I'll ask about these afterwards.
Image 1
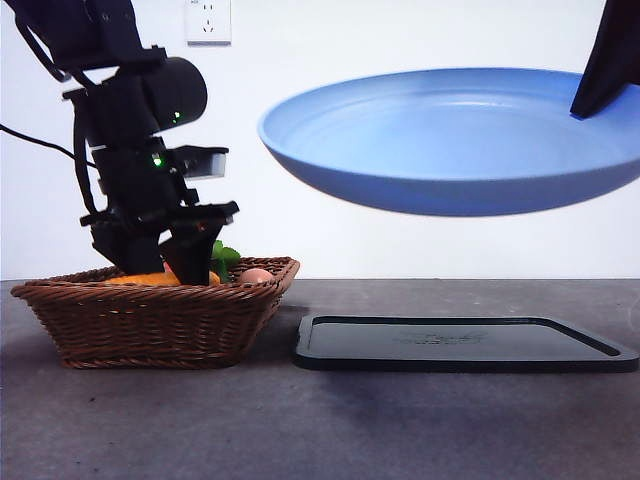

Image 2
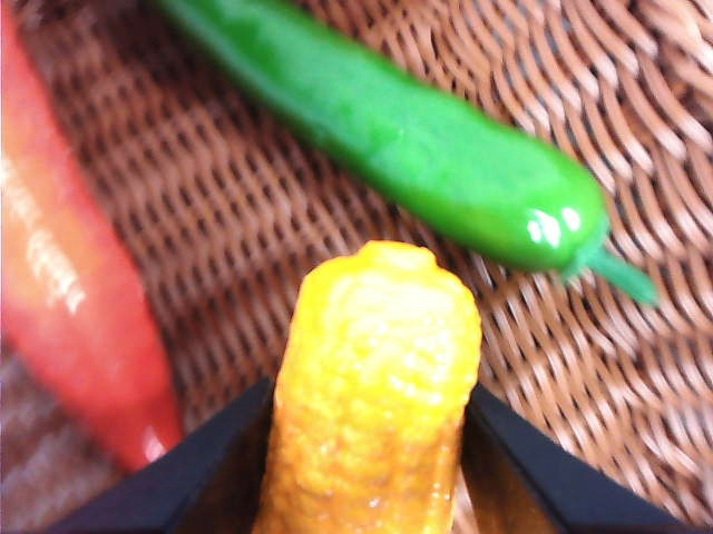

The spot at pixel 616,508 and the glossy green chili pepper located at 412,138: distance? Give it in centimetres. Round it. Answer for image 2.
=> 9
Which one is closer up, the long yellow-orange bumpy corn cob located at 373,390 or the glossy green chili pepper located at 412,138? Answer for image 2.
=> long yellow-orange bumpy corn cob
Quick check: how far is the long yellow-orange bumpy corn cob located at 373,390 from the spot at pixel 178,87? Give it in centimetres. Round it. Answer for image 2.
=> 11
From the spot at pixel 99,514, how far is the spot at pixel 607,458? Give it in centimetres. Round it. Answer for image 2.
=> 14
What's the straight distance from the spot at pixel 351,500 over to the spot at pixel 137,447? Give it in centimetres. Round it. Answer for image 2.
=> 7
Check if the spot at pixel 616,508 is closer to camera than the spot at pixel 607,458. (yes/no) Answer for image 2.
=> yes
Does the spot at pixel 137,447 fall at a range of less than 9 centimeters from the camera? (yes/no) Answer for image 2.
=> no
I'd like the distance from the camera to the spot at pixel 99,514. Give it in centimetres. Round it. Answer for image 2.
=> 7
